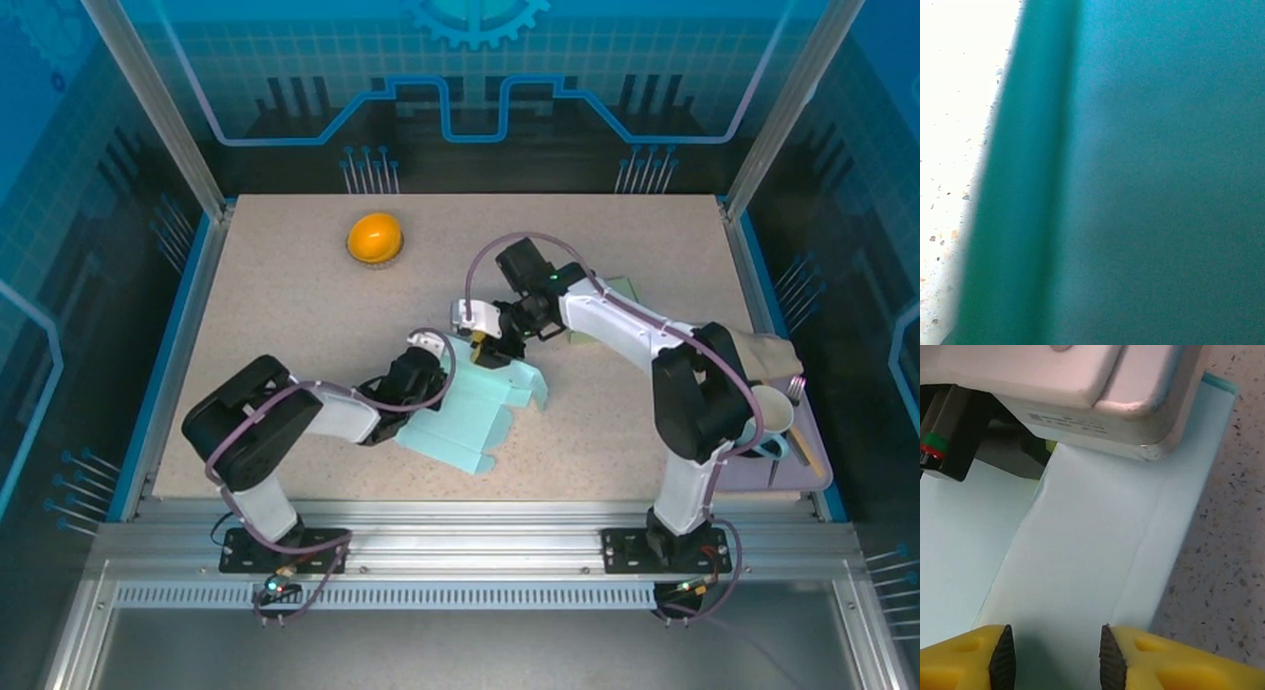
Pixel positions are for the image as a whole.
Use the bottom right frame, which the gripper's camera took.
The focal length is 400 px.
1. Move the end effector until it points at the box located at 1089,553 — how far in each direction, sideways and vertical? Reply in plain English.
The offset is 8 mm to the right and 16 mm up.
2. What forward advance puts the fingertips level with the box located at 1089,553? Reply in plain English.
Close to 14 mm.
